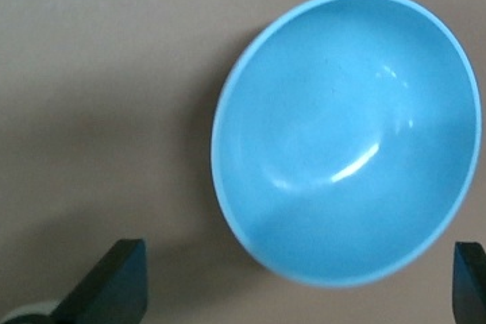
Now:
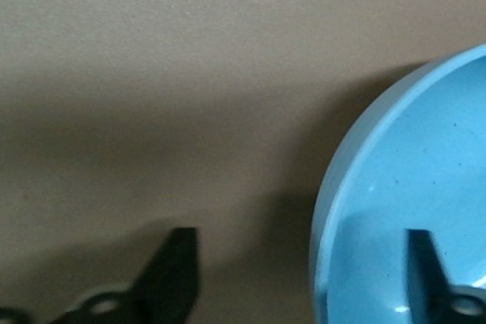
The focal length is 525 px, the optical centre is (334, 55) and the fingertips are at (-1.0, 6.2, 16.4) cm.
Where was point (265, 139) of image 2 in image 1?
[182, 76]
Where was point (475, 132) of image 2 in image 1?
[343, 66]
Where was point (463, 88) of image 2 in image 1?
[322, 30]
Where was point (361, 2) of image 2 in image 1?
out of view
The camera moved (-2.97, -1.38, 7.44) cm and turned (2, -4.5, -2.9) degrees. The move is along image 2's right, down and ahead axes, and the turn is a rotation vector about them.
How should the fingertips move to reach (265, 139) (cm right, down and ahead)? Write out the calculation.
Match in image 1: (182, 76)
Lens distortion: small
Without the rotation = (182, 76) rotated by (-2, 4.5, 2.9) degrees = (224, 87)
Parallax in y = 87 − 139 = -52 px
Pixels from centre = 87 − 55 = 32 px
Depth = (focal length × move down − pixels from centre × move ahead) / parallax = (525 × (-1.38) − 32 × 7.44) / (-52) = (-724.5 − 238.08) / (-52) = -962.58 / (-52) = 18.5 cm
Right of the camera = (x − centre x) × depth / focal length = (265 − 334) × 18.5 / 525 = -2.4 cm
Down from the camera = (y − centre y) × depth / focal length = (139 − 55) × 18.5 / 525 = 3.0 cm
Offset = (right, down, depth) − fingertips = (-2.4, 3.0, 18.5) − (-1.0, 6.2, 16.4) = (-1.4, -3.2, 2.1) cm
Is that point where the fingertips would close? no
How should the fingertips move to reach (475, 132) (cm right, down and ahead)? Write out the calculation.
Match in image 1: (343, 66)
Lens distortion: small
Without the rotation = (343, 66) rotated by (-2, 4.5, 2.9) degrees = (383, 86)
Parallax in x = 383 − 475 = -92 px
Pixels from centre = 383 − 334 = 49 px
Depth = (focal length × move right − pixels from centre × move ahead) / parallax = (525 × (-2.97) − 49 × 7.44) / (-92) = (-1559.25 − 364.56) / (-92) = -1923.81 / (-92) = 20.9 cm
Right of the camera = (x − centre x) × depth / focal length = (475 − 334) × 20.9 / 525 = 5.6 cm
Down from the camera = (y − centre y) × depth / focal length = (132 − 55) × 20.9 / 525 = 3.1 cm
Offset = (right, down, depth) − fingertips = (5.6, 3.1, 20.9) − (-1.0, 6.2, 16.4) = (6.6, -3.1, 4.5) cm
Is that point where the fingertips would close? no
